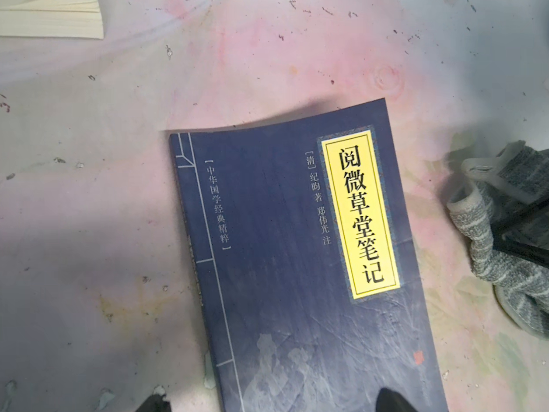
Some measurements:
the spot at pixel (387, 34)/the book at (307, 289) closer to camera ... The book at (307, 289).
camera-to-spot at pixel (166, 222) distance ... 158 mm.
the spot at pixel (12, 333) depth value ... 123 mm.
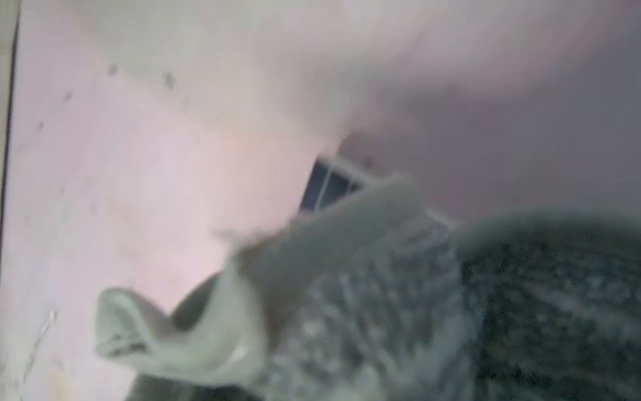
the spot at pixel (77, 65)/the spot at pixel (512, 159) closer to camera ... The spot at pixel (512, 159).
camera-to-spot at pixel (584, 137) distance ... 76 mm.
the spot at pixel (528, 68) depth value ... 79 mm.
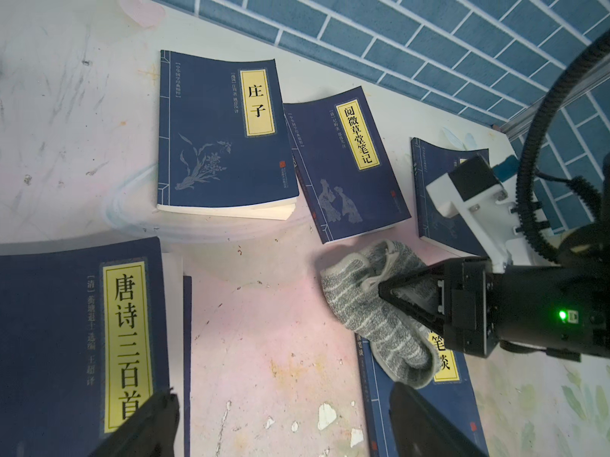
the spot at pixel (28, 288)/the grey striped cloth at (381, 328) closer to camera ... The spot at pixel (28, 288).
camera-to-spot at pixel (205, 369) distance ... 191 mm.
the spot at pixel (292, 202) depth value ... 250 mm.
